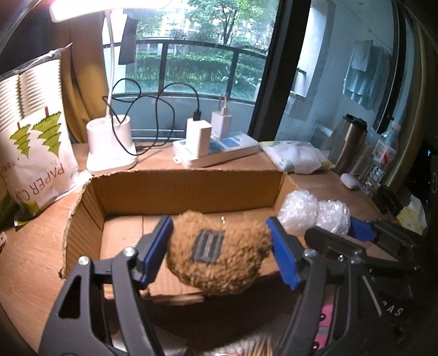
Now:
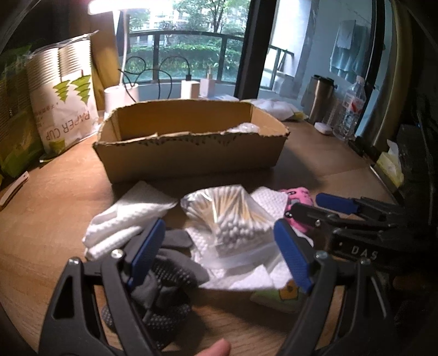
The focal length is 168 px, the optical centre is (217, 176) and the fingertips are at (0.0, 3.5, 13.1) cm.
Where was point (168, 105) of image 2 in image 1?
[168, 176]
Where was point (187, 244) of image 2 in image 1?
out of view
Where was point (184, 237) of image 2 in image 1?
out of view
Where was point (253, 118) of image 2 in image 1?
[281, 193]
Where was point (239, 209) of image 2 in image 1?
out of view
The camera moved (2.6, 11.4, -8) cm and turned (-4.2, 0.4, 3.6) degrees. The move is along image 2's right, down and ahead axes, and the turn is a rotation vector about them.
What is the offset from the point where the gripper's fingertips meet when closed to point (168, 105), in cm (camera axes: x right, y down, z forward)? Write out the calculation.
Match in image 1: (168, 176)
Lens distortion: too large to triangulate
Depth by eye ≈ 26.6 cm
Right of the camera ≈ -8.5 cm
Down from the camera ≈ -12.3 cm
From the fingertips = (right, down, depth) - fingertips = (-8.5, -12.3, 26.6) - (0.0, 3.5, 13.1) = (-8.5, -15.8, 13.5) cm
Between the fingers? no
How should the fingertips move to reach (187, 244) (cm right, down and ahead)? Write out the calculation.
Match in image 1: out of view, so can't triangulate
Depth by eye ≈ 14.9 cm
Right of the camera ≈ -2.8 cm
Down from the camera ≈ 6.5 cm
From the fingertips = (right, down, depth) - fingertips = (-2.8, 6.5, 14.9) - (0.0, 3.5, 13.1) = (-2.8, 3.0, 1.8) cm
Between the fingers? no
